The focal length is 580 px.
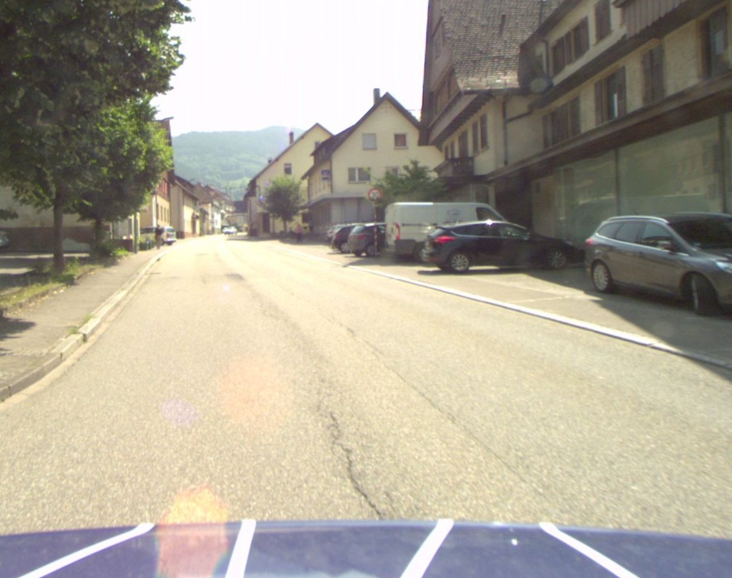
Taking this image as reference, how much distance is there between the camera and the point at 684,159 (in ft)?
52.5

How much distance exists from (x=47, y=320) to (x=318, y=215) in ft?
157

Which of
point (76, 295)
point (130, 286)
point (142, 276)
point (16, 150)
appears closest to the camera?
point (16, 150)

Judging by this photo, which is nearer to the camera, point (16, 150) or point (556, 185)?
point (16, 150)

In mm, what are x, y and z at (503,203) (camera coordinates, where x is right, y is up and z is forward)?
(5352, 3660, 25456)

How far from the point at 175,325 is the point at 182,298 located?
3.55m

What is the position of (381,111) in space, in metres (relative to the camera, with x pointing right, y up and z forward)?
(0.91, 14.64, 47.95)

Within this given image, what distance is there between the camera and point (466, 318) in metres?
10.7

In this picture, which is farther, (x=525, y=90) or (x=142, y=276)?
(x=525, y=90)

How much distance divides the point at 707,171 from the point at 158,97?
504 inches

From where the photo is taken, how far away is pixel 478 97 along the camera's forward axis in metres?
25.1

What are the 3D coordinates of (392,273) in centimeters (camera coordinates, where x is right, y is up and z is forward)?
(62, 54, 1861)

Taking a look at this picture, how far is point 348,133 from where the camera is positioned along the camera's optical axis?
46.9m

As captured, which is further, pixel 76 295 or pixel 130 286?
pixel 130 286

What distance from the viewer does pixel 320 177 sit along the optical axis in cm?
5492

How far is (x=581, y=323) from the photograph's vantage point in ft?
32.4

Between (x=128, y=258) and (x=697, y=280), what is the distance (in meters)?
22.4

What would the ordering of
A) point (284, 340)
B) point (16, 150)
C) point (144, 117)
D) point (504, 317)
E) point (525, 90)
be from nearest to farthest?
1. point (16, 150)
2. point (284, 340)
3. point (504, 317)
4. point (144, 117)
5. point (525, 90)

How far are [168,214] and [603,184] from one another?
4812 centimetres

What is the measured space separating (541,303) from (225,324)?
19.6 feet

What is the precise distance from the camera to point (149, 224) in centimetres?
4843

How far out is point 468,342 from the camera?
834 cm

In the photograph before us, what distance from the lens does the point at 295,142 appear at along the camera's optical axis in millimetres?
66700
